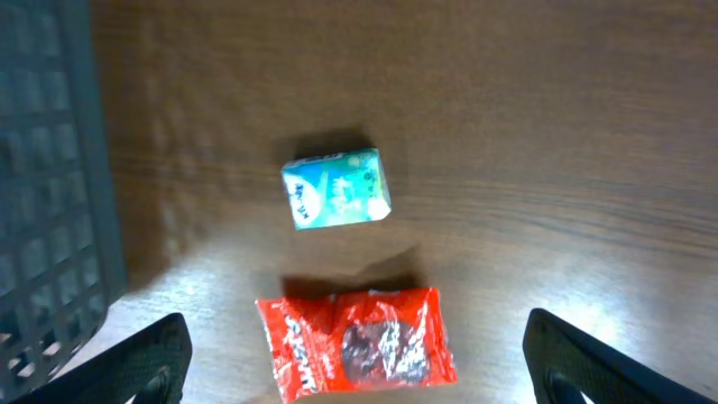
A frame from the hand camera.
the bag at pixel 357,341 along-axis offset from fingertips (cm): 15.5
